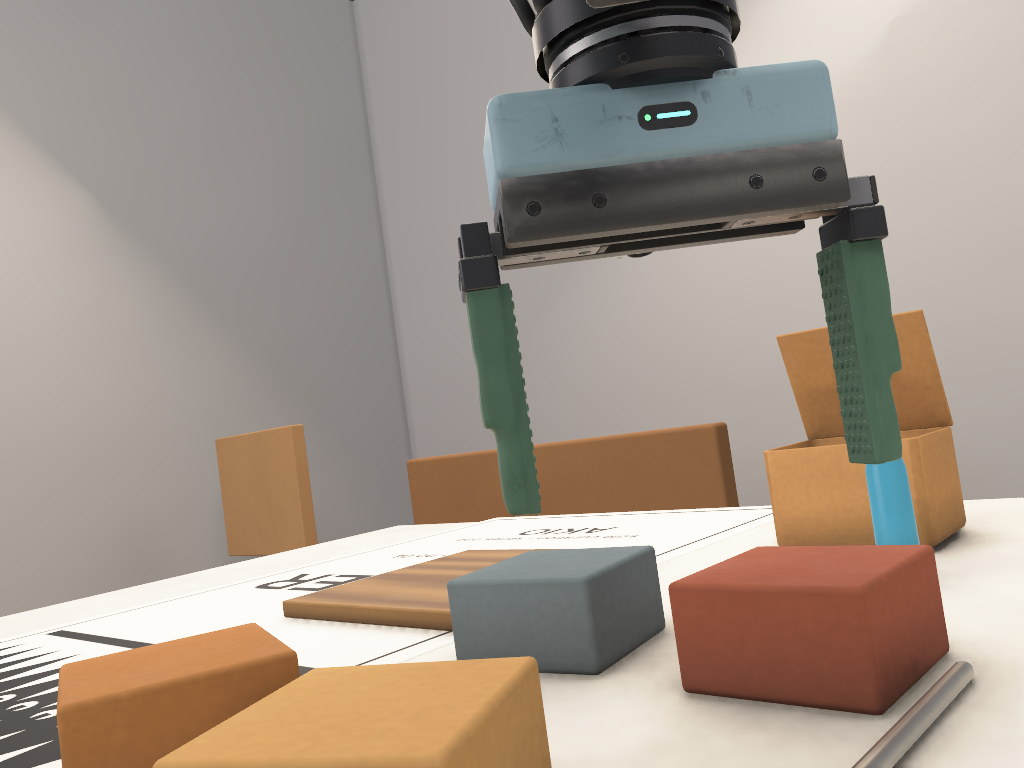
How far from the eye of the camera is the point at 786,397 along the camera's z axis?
2.760 m

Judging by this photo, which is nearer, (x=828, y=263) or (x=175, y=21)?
(x=828, y=263)

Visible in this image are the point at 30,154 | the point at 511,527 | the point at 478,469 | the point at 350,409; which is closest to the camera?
the point at 511,527

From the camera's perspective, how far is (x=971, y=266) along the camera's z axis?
2.391 m

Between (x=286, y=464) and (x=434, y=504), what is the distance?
24.15 inches

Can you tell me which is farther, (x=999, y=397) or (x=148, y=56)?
(x=148, y=56)

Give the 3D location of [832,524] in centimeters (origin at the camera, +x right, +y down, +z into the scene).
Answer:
(24.4, 10.7, 65.3)

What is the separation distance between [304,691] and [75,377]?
294.2cm

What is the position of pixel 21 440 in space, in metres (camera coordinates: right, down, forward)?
(-1.559, 0.180, 2.730)

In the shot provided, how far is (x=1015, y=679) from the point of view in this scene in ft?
1.148

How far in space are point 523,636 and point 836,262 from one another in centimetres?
26.1

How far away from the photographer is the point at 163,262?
10.404 feet

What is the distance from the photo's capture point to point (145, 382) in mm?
3058

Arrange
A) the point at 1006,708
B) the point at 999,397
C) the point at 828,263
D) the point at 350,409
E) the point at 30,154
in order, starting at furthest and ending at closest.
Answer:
the point at 350,409
the point at 30,154
the point at 999,397
the point at 1006,708
the point at 828,263

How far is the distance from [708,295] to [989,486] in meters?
1.031

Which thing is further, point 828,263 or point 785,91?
point 828,263

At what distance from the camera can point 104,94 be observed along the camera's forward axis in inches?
121.71

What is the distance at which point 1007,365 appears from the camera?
2.345 m

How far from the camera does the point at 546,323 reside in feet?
11.123

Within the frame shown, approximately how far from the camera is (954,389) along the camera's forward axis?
2.435 metres

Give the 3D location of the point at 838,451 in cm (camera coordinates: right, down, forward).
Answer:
(24.6, 5.1, 64.7)

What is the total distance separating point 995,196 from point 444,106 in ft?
7.258

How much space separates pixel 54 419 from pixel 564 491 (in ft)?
5.962
